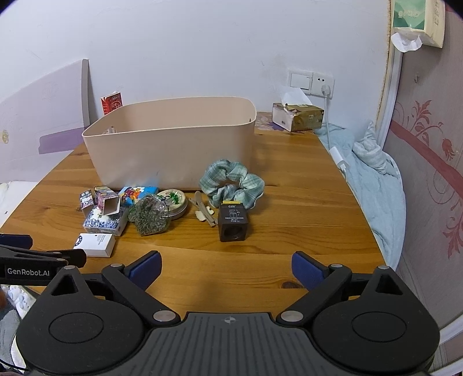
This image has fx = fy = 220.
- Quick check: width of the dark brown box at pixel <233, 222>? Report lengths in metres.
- 0.036 metres or so.
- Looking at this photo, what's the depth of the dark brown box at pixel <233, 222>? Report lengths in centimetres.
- Close to 25.0 centimetres.
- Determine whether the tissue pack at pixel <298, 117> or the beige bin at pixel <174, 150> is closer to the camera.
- The beige bin is closest.
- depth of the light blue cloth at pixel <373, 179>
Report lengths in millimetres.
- Roughly 519 millimetres.
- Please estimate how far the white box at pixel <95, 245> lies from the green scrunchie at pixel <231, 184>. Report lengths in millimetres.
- I get 204 millimetres.
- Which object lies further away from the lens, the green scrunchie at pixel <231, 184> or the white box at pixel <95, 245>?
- It would be the green scrunchie.
